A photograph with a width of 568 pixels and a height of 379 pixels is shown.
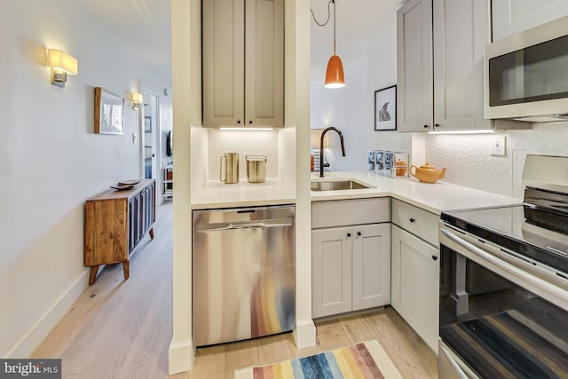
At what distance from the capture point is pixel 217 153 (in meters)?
2.25

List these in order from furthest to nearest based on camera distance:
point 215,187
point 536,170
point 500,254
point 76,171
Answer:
point 76,171, point 215,187, point 536,170, point 500,254

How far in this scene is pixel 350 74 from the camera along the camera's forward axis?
441cm

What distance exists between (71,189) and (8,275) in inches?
35.2

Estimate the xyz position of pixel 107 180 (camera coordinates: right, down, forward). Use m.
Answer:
(-1.87, -0.09, 3.07)

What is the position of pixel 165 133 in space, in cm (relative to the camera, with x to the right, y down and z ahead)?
(-243, -115, 592)

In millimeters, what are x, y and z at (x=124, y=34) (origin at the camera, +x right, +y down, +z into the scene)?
(-1720, -1677, 3121)

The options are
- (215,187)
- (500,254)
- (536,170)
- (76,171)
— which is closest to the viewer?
(500,254)

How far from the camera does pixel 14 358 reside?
156 cm

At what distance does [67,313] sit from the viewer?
2105mm

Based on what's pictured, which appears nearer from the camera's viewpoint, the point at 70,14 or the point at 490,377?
the point at 490,377

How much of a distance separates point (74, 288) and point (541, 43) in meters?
3.22

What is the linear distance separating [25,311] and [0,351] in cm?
25

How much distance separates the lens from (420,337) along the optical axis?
1763 mm

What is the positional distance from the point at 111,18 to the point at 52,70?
3.57 feet

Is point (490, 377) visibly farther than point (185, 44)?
No

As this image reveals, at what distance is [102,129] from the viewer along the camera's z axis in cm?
283

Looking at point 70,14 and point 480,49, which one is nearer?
point 480,49

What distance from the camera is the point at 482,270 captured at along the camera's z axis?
1202mm

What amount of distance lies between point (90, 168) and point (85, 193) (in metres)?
0.27

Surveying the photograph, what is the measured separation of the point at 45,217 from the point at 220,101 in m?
1.43

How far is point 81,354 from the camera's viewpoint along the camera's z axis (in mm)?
1674

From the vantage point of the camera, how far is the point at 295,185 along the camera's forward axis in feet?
5.71
